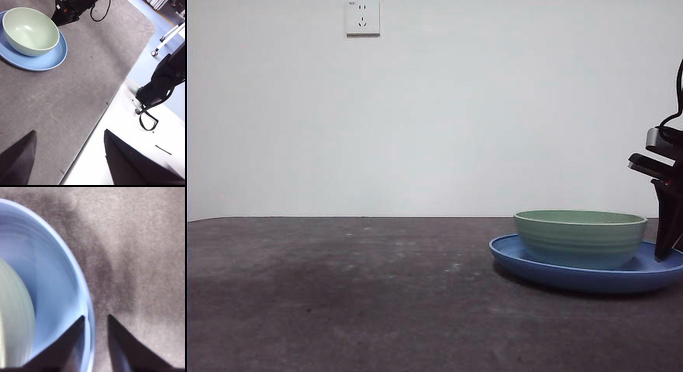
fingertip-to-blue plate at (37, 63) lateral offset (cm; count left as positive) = 8.6
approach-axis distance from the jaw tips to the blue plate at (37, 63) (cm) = 34.1
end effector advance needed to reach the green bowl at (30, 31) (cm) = 41.3
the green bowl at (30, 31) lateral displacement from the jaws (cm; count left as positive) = 11.4
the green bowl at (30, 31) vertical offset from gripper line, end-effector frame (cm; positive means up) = 6.0
